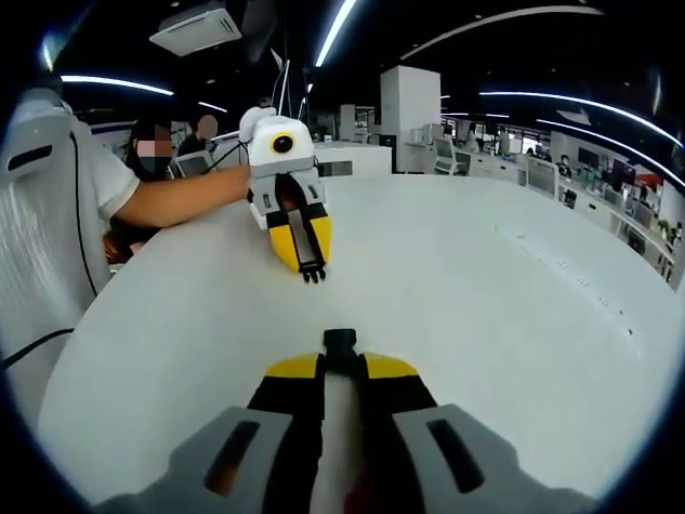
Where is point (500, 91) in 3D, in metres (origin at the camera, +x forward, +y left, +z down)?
(3.014, -3.414, -3.570)

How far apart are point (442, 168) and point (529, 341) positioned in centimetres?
343.6

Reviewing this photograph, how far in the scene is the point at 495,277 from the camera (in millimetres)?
195

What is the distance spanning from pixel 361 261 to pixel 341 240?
52 millimetres

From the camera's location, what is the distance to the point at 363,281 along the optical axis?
202mm

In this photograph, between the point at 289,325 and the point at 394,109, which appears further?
the point at 394,109

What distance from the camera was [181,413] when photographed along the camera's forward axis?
0.086 metres

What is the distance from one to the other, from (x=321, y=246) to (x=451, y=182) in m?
0.550

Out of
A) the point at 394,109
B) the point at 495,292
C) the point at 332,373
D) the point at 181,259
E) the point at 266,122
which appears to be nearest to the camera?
the point at 332,373

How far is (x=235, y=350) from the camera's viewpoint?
0.137 meters

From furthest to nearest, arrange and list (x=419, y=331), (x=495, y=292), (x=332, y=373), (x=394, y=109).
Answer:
(x=394, y=109) > (x=495, y=292) > (x=419, y=331) > (x=332, y=373)

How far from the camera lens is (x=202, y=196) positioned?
0.334m

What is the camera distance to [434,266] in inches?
8.59

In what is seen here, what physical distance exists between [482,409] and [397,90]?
4.846m

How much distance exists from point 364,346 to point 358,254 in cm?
12.1

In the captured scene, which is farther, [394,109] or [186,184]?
[394,109]

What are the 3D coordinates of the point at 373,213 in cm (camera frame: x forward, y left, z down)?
(35.6, -5.0, -6.9)

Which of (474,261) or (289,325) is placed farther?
(474,261)

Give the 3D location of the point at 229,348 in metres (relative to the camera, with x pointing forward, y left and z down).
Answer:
(0.137, 0.079, 0.065)

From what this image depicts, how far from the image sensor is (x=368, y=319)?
0.162 m

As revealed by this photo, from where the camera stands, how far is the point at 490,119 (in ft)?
12.664

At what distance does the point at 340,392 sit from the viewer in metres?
0.112

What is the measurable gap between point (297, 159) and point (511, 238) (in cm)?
31.8
